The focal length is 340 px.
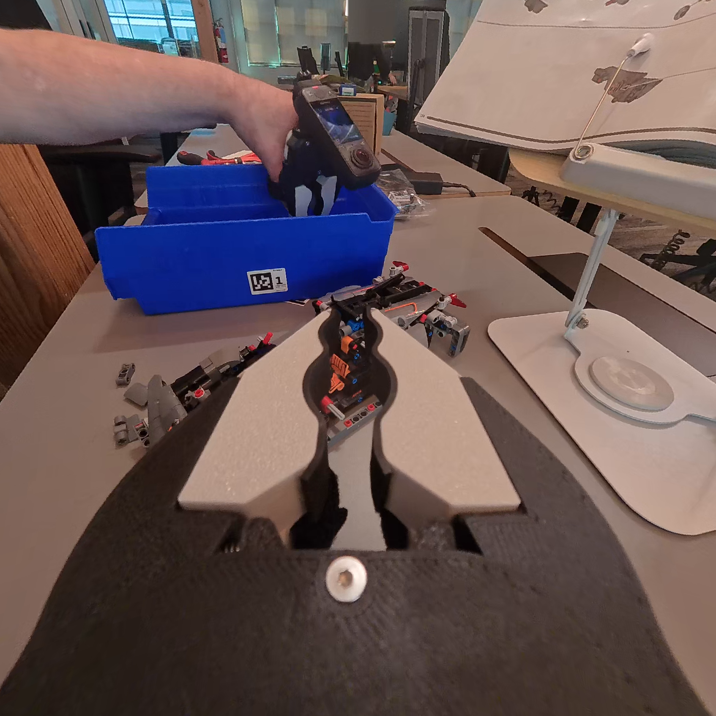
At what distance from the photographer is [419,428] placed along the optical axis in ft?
0.263

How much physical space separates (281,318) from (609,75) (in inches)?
13.12

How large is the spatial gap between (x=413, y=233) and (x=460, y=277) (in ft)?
0.481

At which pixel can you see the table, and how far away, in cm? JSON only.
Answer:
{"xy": [449, 219], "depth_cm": 60.5}

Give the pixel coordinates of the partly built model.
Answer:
(388, 311)

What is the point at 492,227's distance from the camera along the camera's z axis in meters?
0.588

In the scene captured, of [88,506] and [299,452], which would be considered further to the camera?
[88,506]

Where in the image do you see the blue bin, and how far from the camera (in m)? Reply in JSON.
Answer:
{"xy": [208, 254], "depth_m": 0.326}

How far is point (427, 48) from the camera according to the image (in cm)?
129.8

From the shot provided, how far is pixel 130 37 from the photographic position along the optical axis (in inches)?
180.58

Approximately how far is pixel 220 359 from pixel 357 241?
0.192 m

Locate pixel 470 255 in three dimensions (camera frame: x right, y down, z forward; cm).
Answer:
(16.7, -15.3, 50.1)

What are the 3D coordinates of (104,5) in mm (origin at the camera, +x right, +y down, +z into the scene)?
(-3174, -4422, 3993)

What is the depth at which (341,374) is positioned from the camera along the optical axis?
0.906ft

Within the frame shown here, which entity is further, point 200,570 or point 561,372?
point 561,372

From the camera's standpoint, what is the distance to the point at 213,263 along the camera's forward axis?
0.336 meters

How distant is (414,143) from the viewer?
1.104 m

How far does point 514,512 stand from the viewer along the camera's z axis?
0.065 metres

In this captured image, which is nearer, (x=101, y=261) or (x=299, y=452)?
(x=299, y=452)

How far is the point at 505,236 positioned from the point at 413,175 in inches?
9.88

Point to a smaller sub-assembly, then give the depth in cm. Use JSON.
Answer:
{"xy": [208, 372], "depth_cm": 24.5}
